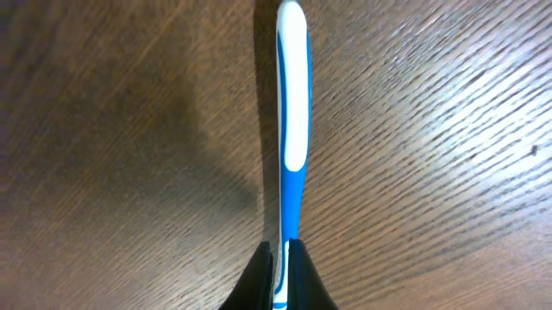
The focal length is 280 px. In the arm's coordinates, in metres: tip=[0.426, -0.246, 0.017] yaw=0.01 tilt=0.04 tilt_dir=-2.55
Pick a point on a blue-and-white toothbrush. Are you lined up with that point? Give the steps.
Blue-and-white toothbrush: pixel (291, 102)
Where the gripper would land: (275, 214)
Offset right in the picture ~ 0.005 m
Offset up in the picture ~ 0.049 m
Picture right, in the arm's axes = (cos(yaw), sin(yaw)) = (cos(0.01), sin(0.01)) = (1.000, 0.010)
Picture up, in the arm's axes = (-sin(yaw), cos(yaw)) = (-0.010, 1.000)
Move = offset right * picture right + offset up * picture up = 0.005 * (1.000, 0.010) + 0.049 * (-0.010, 1.000) = (0.005, 0.049) m
Target = tip + move = (0.426, -0.246) + (0.005, 0.049) = (0.431, -0.197) m
Length of the move = sqrt(0.005**2 + 0.049**2) = 0.049 m
Lined up (within 0.02 m)? 0.049 >= 0.02, so no
